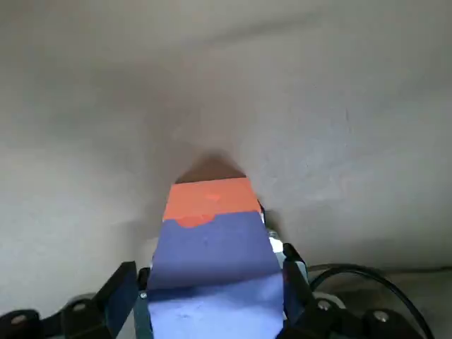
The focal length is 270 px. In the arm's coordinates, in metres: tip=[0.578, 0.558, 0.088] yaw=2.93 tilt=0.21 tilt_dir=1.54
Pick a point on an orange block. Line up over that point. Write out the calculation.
Orange block: pixel (211, 198)
Spot straight below the gripper: (211, 266)
Offset right in the picture ≈ -0.001 m
Offset up in the picture ≈ 0.022 m
Picture right, in the arm's axes = (cos(yaw), sin(yaw)) = (cos(2.93), sin(2.93)) = (-0.978, 0.210)
Picture up, in the arm's axes = (-sin(yaw), cos(yaw)) = (-0.210, -0.978)
Move = offset right * picture right + offset up * picture up = -0.001 * (-0.978, 0.210) + 0.022 * (-0.210, -0.978) = (-0.004, -0.022) m
New position = tip + move = (0.578, 0.558) + (-0.004, -0.022) = (0.574, 0.536) m
Distance to move = sqrt((-0.004)^2 + (-0.022)^2) = 0.022 m
Lined up before moving (within 0.02 m)? 0.022 >= 0.02, so no
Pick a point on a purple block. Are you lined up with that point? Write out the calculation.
Purple block: pixel (212, 261)
Spot straight below the gripper: (211, 266)
Offset right in the picture ≈ 0.001 m
Offset up in the picture ≈ 0.020 m
Picture right, in the arm's axes = (cos(yaw), sin(yaw)) = (cos(2.93), sin(2.93)) = (-0.978, 0.210)
Picture up, in the arm's axes = (-sin(yaw), cos(yaw)) = (-0.210, -0.978)
Move = offset right * picture right + offset up * picture up = 0.001 * (-0.978, 0.210) + 0.020 * (-0.210, -0.978) = (-0.005, -0.019) m
New position = tip + move = (0.578, 0.558) + (-0.005, -0.019) = (0.573, 0.539) m
Distance to move = sqrt((-0.005)^2 + (-0.019)^2) = 0.01965 m
Lined up (within 0.02 m)? 0.01965 < 0.02, so yes
